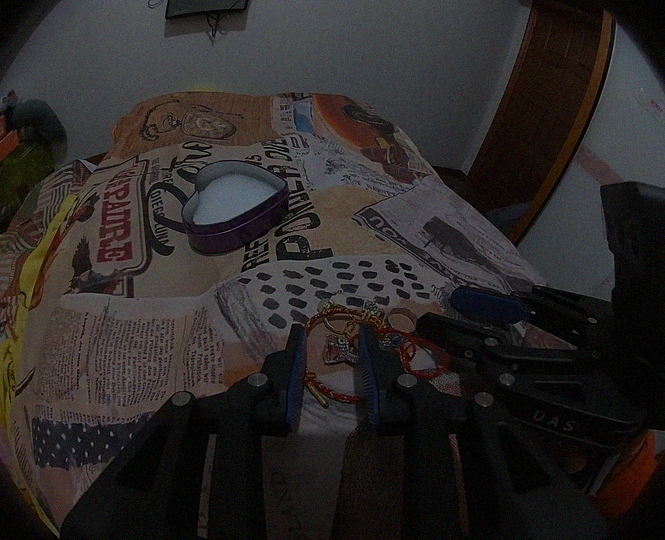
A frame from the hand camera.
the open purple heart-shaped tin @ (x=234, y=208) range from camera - 0.21 m.
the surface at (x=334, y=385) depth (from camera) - 0.12 m.
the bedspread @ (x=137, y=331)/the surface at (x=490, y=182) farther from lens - The surface at (x=490, y=182).
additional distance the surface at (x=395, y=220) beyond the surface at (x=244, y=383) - 0.19 m.
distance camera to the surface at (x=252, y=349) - 0.13 m.
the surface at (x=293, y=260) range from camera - 0.18 m.
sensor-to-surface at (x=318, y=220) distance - 0.22 m.
